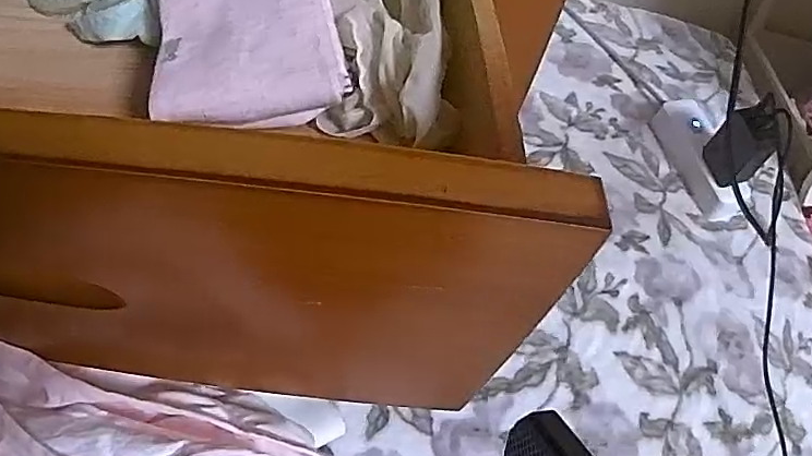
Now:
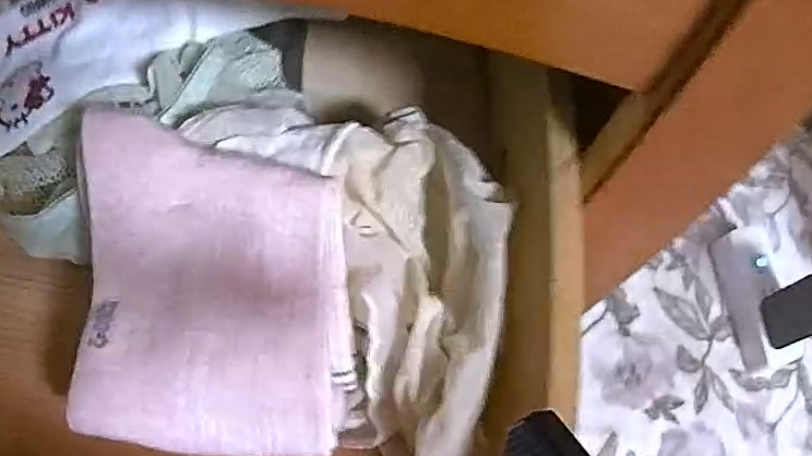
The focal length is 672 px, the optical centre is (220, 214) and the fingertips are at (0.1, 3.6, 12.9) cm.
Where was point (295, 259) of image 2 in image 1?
out of view
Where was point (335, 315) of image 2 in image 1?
[329, 27]
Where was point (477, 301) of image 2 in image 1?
[423, 16]
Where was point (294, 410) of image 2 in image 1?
[311, 70]
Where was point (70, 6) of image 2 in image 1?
out of view
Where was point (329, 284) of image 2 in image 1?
[322, 7]
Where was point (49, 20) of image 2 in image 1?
out of view
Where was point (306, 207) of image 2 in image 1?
out of view
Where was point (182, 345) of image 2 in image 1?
[230, 47]
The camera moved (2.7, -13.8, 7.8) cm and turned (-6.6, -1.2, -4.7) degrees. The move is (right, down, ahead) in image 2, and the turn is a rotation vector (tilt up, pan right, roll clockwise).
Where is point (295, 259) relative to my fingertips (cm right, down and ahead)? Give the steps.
In image 1: out of view, so can't triangulate
Depth ≈ 18.7 cm
Right of the camera = (x − centre x) × depth ÷ focal length = (295 − 220) × 18.7 ÷ 672 = 2.1 cm
Down from the camera = (y − centre y) × depth ÷ focal length = (259 − 214) × 18.7 ÷ 672 = 1.3 cm
Offset = (right, down, depth) − fingertips = (2.1, 1.3, 18.7) − (0.1, 3.6, 12.9) = (2.0, -2.3, 5.8) cm
Would the fingertips close on that exact spot? no
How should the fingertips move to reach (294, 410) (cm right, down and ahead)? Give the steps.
In image 1: (311, 70)
Lens distortion: small
With the camera's turn undone = (311, 70) rotated by (6.6, 1.2, 4.7) degrees = (344, -5)
Disparity in y = -5 − 410 = -415 px
Pixels from centre = -5 − 214 = -219 px
Depth = (focal length × move down − pixels from centre × move ahead) ÷ disparity = (672 × (-13.8) − (-219) × 7.8) ÷ (-415) = (-9273.6 − (-1708.2)) ÷ (-415) = -7565.4 ÷ (-415) = 18.2 cm
Right of the camera ≈ 2.1 cm
Down from the camera ≈ 5.5 cm
Offset = (right, down, depth) − fingertips = (2.1, 5.5, 18.2) − (0.1, 3.6, 12.9) = (2.0, 1.9, 5.3) cm
Would the fingertips close on that exact spot? no
